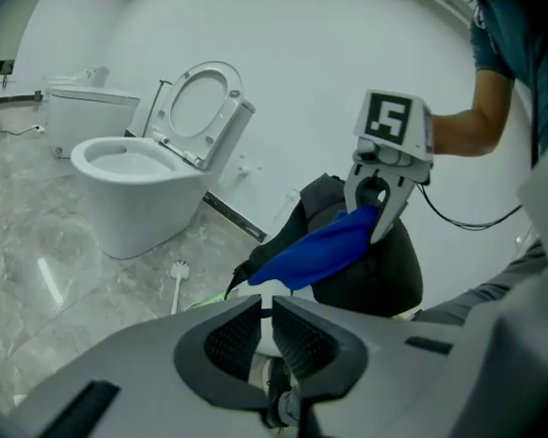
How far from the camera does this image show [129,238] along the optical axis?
1.375 ft

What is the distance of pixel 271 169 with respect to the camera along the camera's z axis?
96.5cm

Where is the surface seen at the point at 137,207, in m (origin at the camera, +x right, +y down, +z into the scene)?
(-0.420, -0.039, 0.368)

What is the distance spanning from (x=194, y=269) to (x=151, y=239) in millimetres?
243

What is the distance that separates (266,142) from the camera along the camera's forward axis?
0.917m

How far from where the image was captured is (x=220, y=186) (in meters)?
1.083

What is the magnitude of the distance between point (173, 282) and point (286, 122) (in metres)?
1.053

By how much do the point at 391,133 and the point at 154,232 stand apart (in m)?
0.758

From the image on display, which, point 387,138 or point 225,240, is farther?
point 225,240

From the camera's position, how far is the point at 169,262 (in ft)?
1.941

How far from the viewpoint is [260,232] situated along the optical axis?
1129 millimetres

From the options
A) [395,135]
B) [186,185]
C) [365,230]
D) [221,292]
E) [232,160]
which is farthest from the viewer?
[232,160]

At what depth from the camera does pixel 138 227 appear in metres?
0.425

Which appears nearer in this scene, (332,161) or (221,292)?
(221,292)

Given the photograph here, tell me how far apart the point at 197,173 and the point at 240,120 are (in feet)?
0.917

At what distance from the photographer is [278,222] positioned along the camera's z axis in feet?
3.507

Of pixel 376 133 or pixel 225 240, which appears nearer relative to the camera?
pixel 376 133

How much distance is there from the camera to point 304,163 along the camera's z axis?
0.912 m

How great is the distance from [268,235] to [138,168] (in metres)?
0.887

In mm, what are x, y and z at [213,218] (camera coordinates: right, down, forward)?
(-437, -5, 1051)

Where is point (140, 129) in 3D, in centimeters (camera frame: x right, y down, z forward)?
(-124.8, -86.9, 101.9)

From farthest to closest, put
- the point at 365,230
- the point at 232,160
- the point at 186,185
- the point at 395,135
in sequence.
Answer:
the point at 232,160
the point at 186,185
the point at 365,230
the point at 395,135

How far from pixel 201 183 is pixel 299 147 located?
61.6 centimetres
